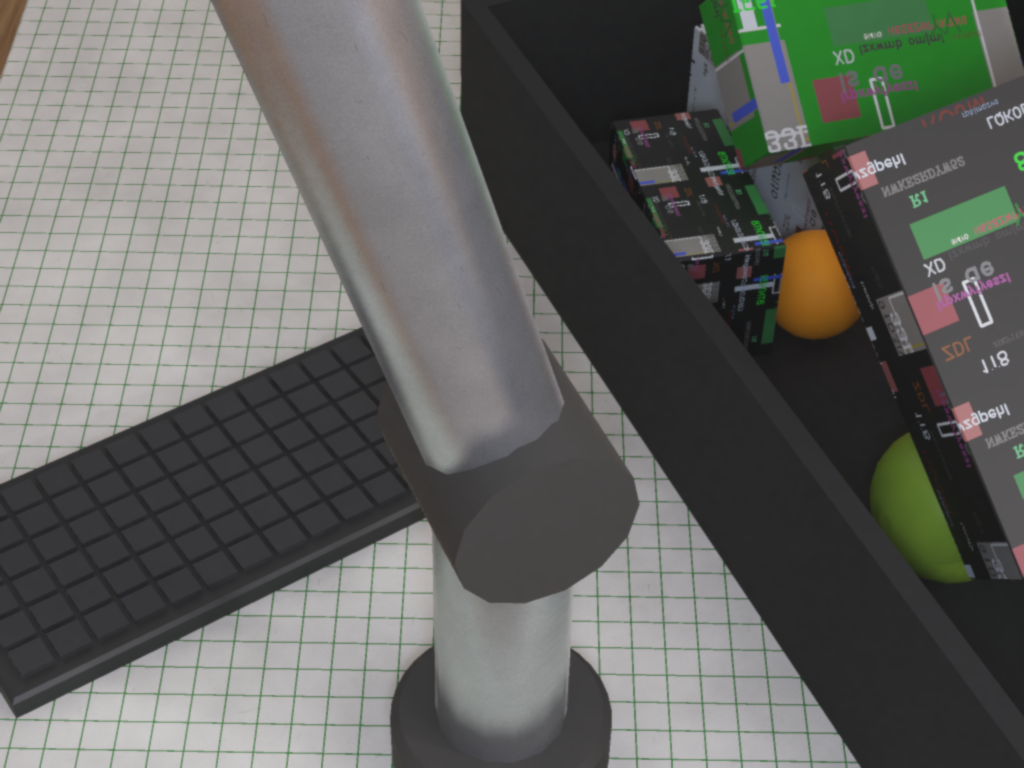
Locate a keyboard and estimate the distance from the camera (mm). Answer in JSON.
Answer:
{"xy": [192, 518], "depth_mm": 946}

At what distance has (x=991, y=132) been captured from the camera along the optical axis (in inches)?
33.25

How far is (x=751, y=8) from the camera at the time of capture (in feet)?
3.36

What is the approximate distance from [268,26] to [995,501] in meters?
0.43

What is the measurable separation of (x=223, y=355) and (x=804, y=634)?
36.2cm

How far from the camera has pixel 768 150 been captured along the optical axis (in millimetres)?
1015

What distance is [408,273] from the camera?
0.61m

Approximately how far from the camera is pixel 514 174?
1.09 m

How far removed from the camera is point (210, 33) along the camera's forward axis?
1.28 meters

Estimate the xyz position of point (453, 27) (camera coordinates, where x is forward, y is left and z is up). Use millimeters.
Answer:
(1287, 39, 238)

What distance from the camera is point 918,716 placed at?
799mm

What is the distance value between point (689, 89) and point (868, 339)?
0.649ft

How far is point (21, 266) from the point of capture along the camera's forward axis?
110.6 cm

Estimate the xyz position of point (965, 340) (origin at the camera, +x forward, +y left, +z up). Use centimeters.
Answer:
(83.4, -19.6, 1.9)

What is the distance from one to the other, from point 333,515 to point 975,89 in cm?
42.6

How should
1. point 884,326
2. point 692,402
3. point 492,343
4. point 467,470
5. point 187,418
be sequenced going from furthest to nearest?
point 187,418 → point 692,402 → point 884,326 → point 467,470 → point 492,343

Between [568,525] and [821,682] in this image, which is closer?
[568,525]

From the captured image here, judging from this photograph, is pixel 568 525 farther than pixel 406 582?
No
